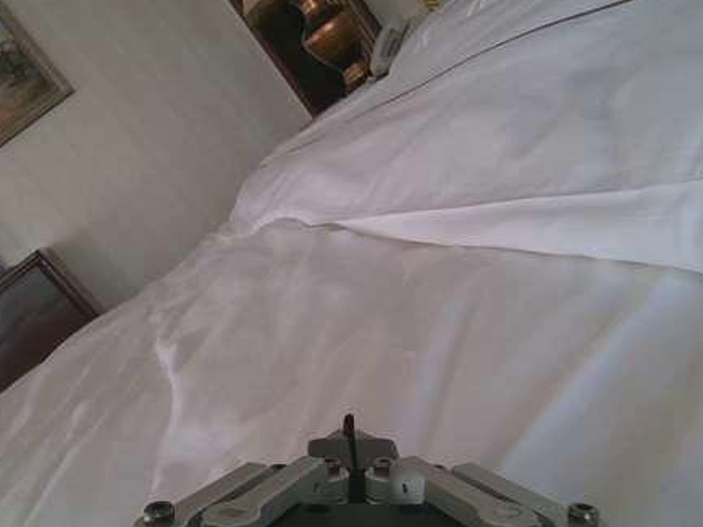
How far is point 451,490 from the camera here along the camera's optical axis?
13.7cm

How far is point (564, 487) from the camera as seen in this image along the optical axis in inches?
7.90

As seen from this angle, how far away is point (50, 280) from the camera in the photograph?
8.808 feet

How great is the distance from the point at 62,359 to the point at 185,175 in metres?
2.24

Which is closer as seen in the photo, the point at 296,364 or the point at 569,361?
the point at 569,361

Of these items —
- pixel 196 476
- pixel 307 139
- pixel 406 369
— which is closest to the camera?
pixel 406 369

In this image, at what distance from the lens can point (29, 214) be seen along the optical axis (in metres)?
3.07

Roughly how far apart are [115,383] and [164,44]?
2.90 metres

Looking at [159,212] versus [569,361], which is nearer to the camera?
[569,361]

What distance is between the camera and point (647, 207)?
258 millimetres

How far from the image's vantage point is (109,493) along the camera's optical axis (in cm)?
45.5

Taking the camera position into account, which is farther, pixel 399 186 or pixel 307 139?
pixel 307 139

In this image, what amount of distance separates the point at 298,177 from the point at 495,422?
587 millimetres

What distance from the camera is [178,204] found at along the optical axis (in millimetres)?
3326

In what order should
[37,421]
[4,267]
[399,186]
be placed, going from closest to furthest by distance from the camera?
[399,186]
[37,421]
[4,267]

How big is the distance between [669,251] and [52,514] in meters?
0.46

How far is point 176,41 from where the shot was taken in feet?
10.77

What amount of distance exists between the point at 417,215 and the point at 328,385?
16.6 centimetres

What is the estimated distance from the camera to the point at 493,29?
629 millimetres

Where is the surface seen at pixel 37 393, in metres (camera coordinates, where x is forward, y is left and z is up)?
(1.043, 0.536, -0.223)

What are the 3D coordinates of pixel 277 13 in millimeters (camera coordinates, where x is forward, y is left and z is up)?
(3311, 384, 1278)

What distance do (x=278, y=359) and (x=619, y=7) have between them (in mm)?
325

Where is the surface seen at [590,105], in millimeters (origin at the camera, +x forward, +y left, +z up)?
(352, -128, 84)
